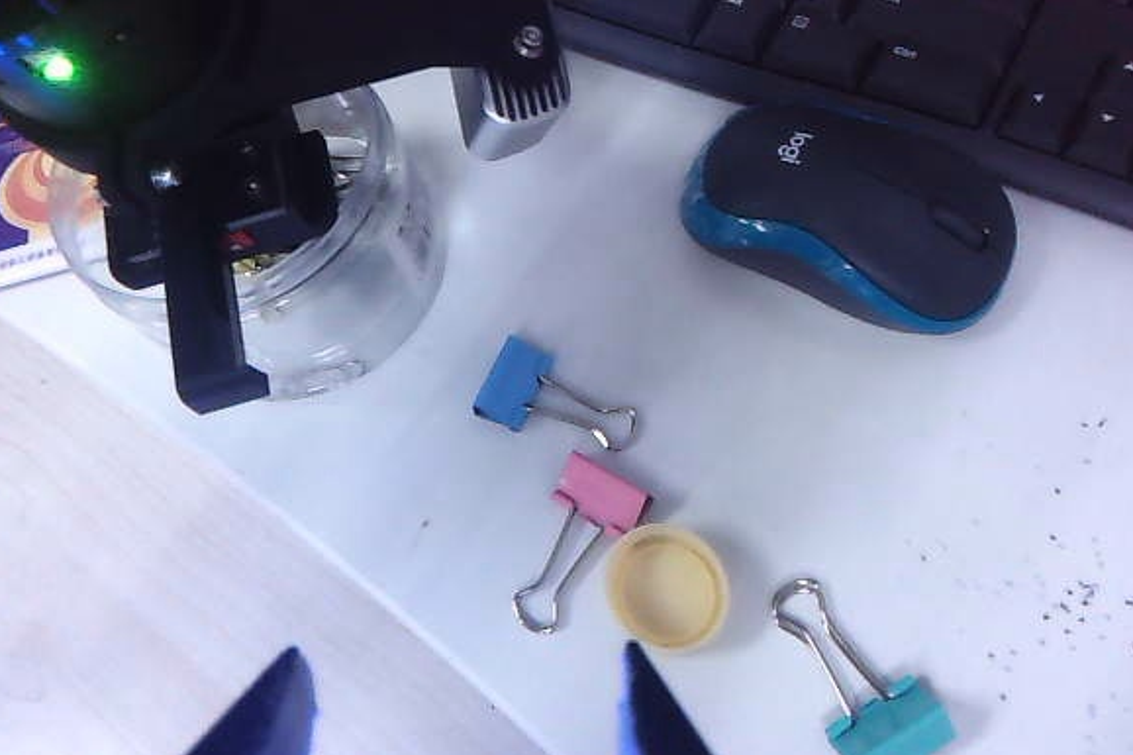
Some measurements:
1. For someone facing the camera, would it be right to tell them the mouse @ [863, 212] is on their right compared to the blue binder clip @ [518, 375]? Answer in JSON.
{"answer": "no"}
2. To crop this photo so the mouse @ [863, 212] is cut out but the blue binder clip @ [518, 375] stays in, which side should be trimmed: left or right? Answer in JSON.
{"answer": "right"}
